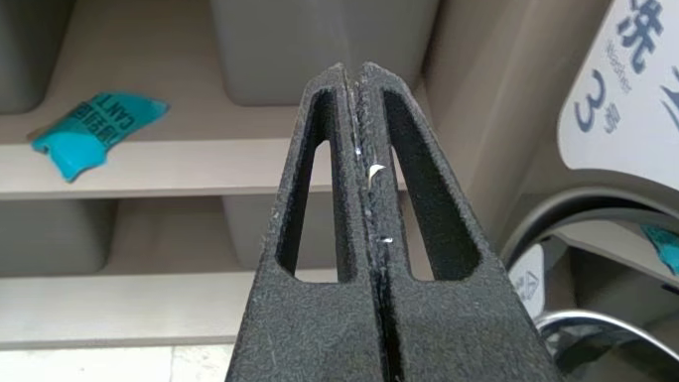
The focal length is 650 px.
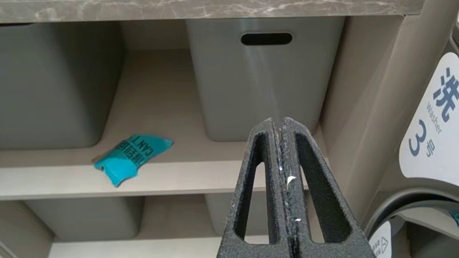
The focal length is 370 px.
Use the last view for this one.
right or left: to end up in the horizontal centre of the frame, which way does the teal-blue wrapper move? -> Right
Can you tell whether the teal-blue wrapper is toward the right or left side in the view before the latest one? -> Left
